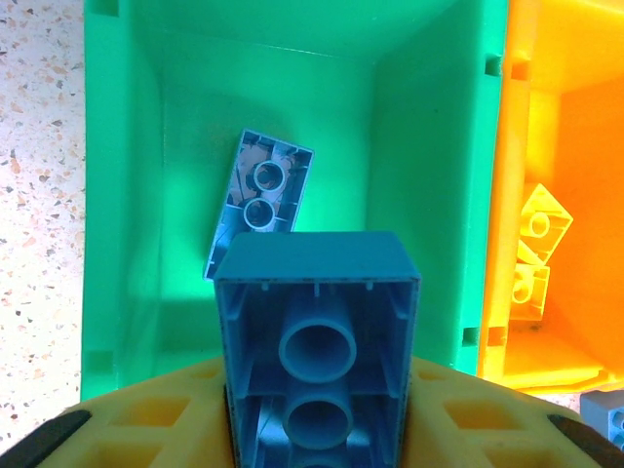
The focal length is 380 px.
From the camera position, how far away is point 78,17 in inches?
6.13

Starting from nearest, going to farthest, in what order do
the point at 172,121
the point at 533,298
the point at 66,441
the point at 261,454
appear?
the point at 66,441
the point at 261,454
the point at 172,121
the point at 533,298

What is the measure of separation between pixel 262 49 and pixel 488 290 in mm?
140

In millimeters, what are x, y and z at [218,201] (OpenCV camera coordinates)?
(-43, -15, 177)

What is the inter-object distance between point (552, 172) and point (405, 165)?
0.403 ft

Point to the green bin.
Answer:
(419, 146)

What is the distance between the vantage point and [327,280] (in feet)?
0.201

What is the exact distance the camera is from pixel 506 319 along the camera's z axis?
5.25 inches

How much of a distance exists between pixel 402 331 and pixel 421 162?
10.2 cm

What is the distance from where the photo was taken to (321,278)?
0.061 metres

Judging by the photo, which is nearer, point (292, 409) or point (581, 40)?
point (292, 409)

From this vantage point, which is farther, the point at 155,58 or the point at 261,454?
the point at 155,58

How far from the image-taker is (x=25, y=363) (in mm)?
162

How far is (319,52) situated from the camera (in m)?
0.177

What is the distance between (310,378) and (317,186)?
131mm

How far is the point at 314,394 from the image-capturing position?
6.9 cm

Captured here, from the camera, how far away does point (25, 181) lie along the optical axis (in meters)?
0.156

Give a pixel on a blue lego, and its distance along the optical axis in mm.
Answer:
(317, 292), 64 mm

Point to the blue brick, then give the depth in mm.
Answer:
(317, 322), 64 mm

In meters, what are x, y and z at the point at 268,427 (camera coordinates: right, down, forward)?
(-0.009, 0.041, 0.079)
